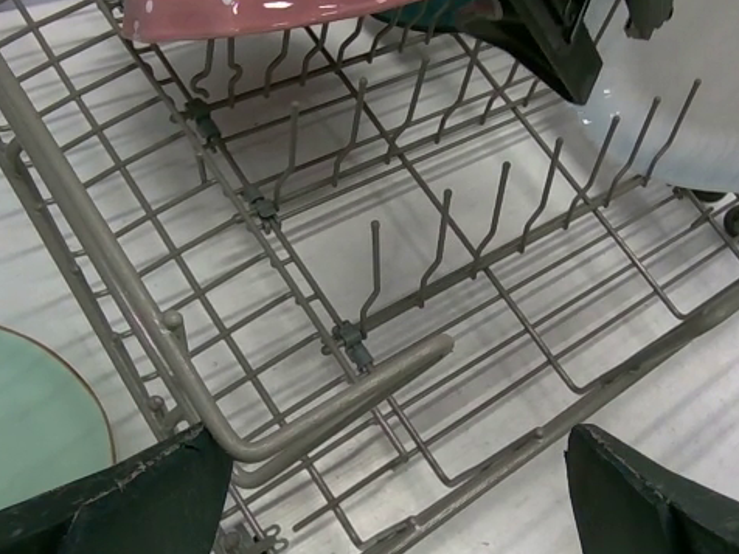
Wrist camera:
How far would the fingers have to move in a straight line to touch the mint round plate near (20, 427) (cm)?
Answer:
29.3
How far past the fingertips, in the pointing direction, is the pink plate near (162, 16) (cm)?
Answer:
25.6
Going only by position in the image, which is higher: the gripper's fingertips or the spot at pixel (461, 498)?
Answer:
the gripper's fingertips
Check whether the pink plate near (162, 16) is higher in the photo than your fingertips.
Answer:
yes
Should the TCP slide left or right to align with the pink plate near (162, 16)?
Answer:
left
